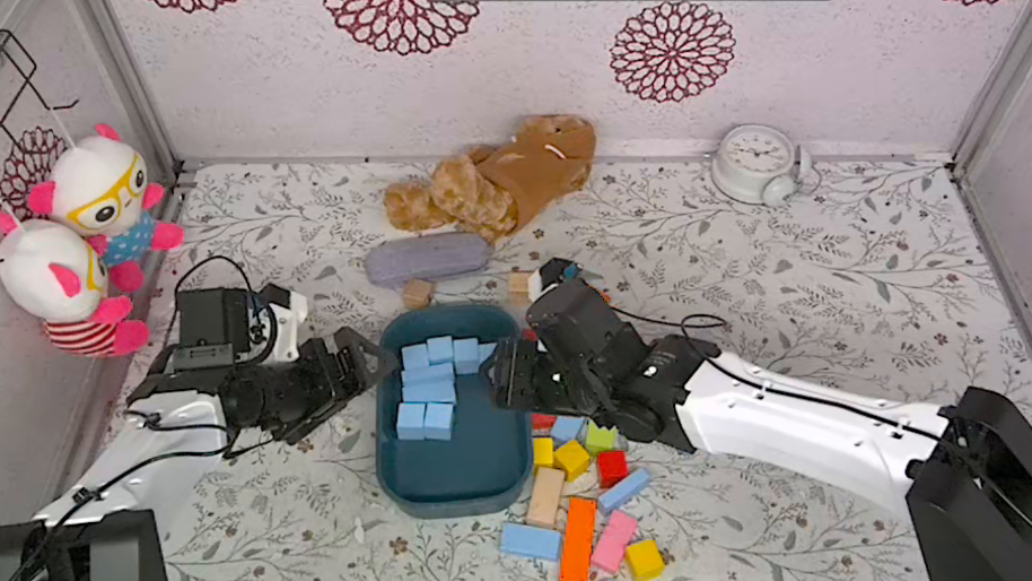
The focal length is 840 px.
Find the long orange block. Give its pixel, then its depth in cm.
(579, 529), 87.8 cm
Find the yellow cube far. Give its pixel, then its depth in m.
(645, 561), 0.857 m
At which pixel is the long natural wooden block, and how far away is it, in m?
(545, 505), 0.887 m
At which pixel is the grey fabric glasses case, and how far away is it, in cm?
(390, 262), 108.8 cm
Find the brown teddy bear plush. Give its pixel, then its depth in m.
(487, 191), 1.056 m
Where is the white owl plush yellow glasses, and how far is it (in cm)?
(99, 185), 95.1 cm
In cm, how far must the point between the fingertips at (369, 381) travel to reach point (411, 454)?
10.6
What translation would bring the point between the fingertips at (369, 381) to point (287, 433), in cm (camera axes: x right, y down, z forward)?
-6.6, 3.8, -7.7
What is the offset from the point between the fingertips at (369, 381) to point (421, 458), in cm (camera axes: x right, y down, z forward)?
5.0, 9.3, 4.2
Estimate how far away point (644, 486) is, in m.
0.91
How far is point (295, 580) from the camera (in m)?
0.86
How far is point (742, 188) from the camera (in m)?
1.18
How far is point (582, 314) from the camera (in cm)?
66.2
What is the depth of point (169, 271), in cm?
111.7
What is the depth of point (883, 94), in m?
1.20
